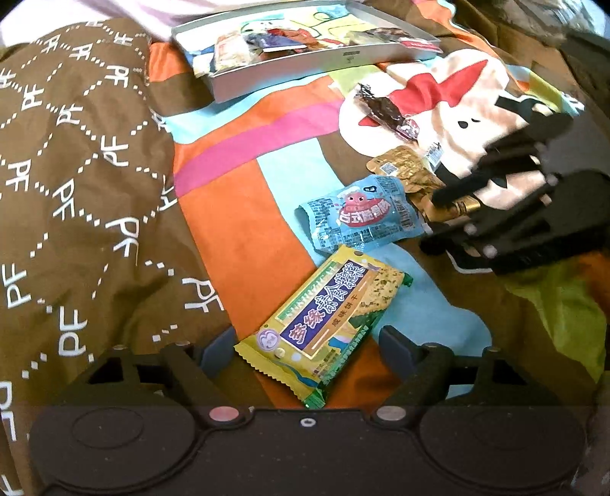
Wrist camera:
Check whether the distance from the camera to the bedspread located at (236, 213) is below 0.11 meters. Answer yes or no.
no
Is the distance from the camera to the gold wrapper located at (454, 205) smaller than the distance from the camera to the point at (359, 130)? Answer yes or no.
yes
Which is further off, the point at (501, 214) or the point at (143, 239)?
the point at (143, 239)
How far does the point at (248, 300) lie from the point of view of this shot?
0.189 meters
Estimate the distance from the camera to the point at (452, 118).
0.272 meters
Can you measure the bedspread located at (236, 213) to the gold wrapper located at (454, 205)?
0.185 meters
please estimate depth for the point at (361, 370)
0.144 meters
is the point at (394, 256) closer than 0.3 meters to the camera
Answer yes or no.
yes
